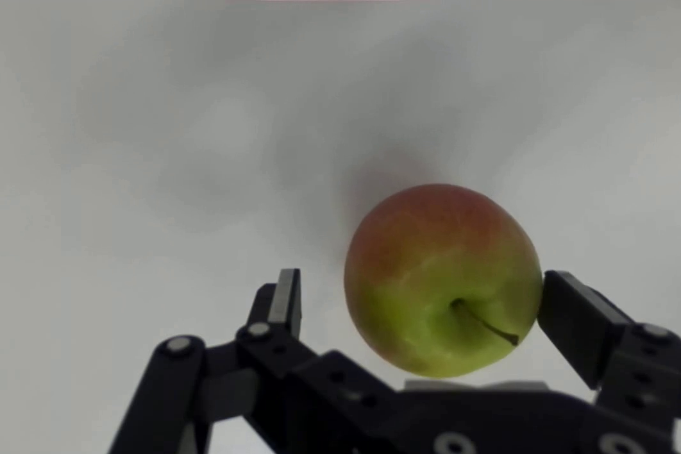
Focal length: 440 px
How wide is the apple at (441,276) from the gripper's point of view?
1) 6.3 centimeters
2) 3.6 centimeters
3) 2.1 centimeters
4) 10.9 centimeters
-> 1)
